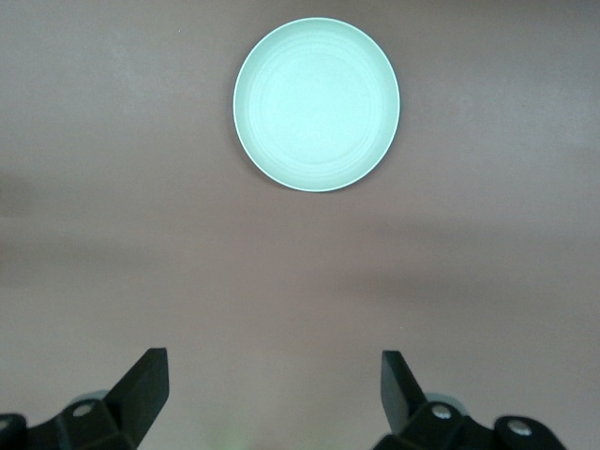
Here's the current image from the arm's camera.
What's the as-the-crow-flies distance from pixel (349, 17) to pixel (549, 228)?
Options: 43.4 cm | 74.8 cm
Answer: 43.4 cm
depth of pixel (349, 17)
Options: 93.2 cm | 179.6 cm | 25.1 cm | 48.3 cm
Answer: 48.3 cm
Quick one: depth of pixel (176, 400)?
Options: 114.8 cm | 63.0 cm
Answer: 63.0 cm
Is pixel (307, 298) farther from the camera than pixel (140, 45), or is it the other way around?
Options: pixel (140, 45) | pixel (307, 298)
Answer: pixel (307, 298)
How far off is pixel (242, 142) from whoever took this picture?
Options: 49.7 cm | 101.0 cm
Answer: 49.7 cm
What's the depth to pixel (224, 417)?
Options: 63.9 cm | 45.3 cm
Answer: 63.9 cm
At what distance from the camera does pixel (549, 228) appear?
Options: 55.7 cm | 39.2 cm
Answer: 55.7 cm
